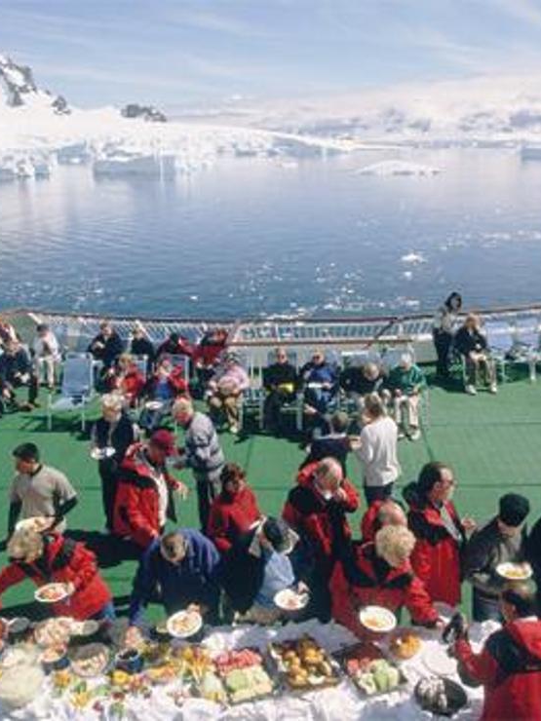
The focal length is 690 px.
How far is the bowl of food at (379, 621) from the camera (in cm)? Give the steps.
Opposite edges: (357, 619), (397, 619)
Actual span ≈ 28.3 cm
Span in pixels = 397 - 357 = 40 px
Distance = focal length × actual span / span in pixels = 690 × 28.3 / 40 = 488.2 cm
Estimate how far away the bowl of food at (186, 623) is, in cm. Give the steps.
Opposite edges: (164, 623), (203, 623)
Actual span ≈ 28.2 cm
Span in pixels = 203 - 164 = 39 px
Distance = focal length × actual span / span in pixels = 690 × 28.2 / 39 = 498.9 cm
